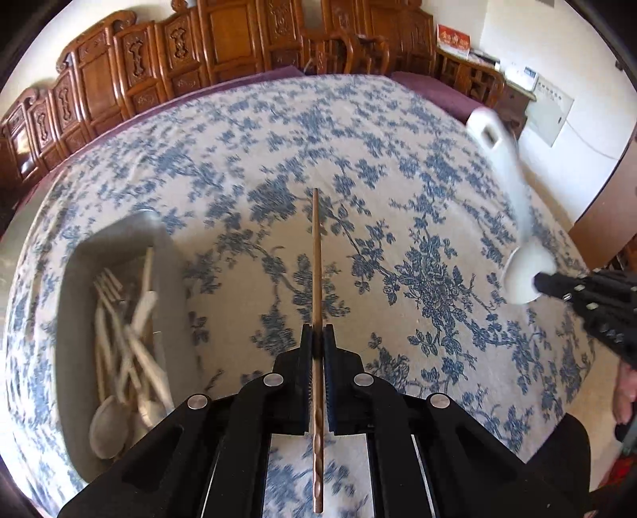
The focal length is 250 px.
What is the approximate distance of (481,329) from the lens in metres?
0.171

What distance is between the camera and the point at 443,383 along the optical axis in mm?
151

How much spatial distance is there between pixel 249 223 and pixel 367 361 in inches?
6.28

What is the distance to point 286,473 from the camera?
12.0 centimetres

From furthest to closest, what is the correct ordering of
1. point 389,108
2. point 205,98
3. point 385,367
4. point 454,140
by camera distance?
1. point 205,98
2. point 389,108
3. point 454,140
4. point 385,367

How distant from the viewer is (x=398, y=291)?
18.9cm

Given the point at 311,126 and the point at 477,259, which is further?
the point at 311,126

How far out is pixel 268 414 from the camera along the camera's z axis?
0.204 ft

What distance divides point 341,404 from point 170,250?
6.74 inches

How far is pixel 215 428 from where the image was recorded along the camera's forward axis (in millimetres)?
57

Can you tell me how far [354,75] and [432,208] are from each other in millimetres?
546

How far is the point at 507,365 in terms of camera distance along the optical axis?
0.501ft

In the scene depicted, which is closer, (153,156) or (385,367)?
(385,367)

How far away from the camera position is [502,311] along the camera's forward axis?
0.586ft

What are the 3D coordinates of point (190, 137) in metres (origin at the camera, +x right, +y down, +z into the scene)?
(-0.212, -0.222, 0.323)

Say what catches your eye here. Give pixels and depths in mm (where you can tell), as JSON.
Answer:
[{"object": "worktop", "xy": [398, 199], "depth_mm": 244}, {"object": "brown chopstick", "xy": [317, 259]}]

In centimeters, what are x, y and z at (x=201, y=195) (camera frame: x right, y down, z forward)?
(-13.2, -8.6, 24.6)

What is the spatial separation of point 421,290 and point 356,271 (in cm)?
5.8
